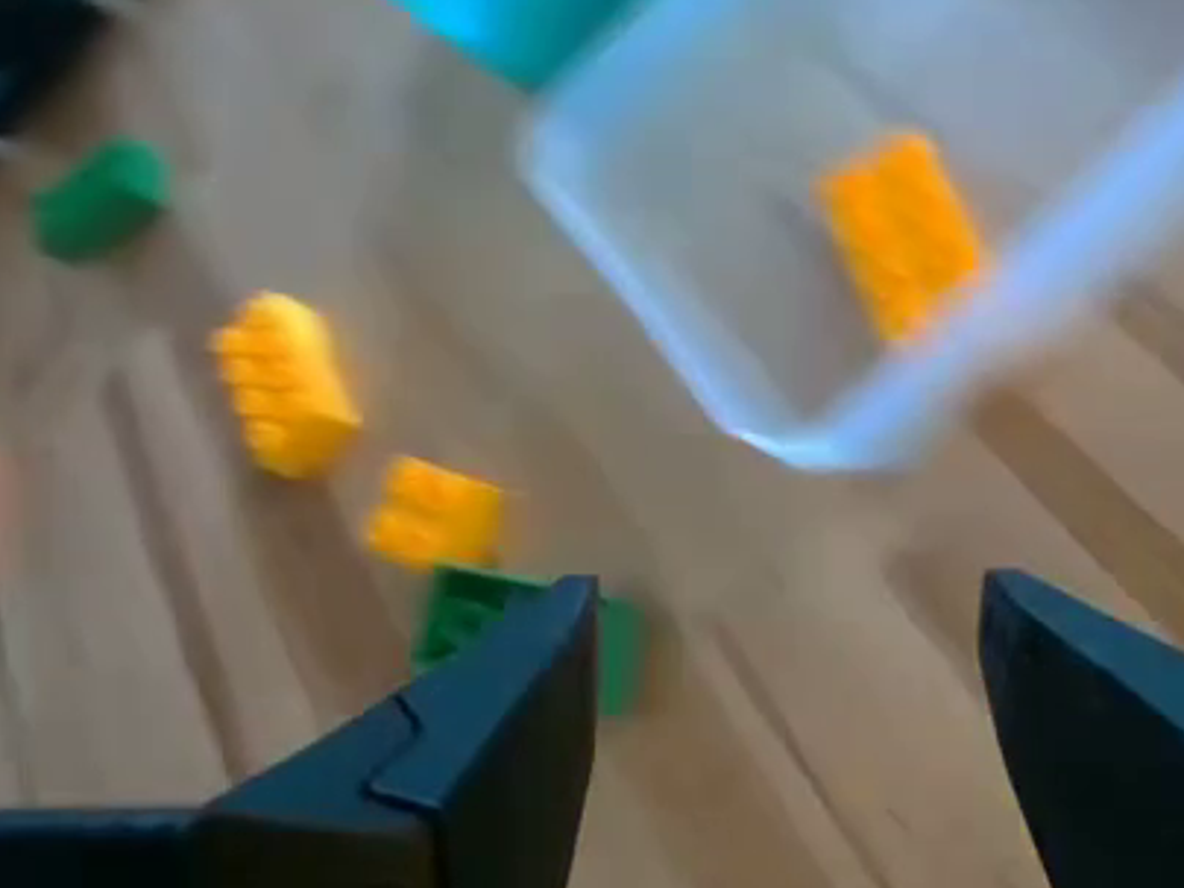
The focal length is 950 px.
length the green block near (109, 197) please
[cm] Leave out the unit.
6.9

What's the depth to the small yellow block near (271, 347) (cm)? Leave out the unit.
34.5

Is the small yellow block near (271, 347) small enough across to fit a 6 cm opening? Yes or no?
Yes

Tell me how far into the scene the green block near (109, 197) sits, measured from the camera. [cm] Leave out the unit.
42.9

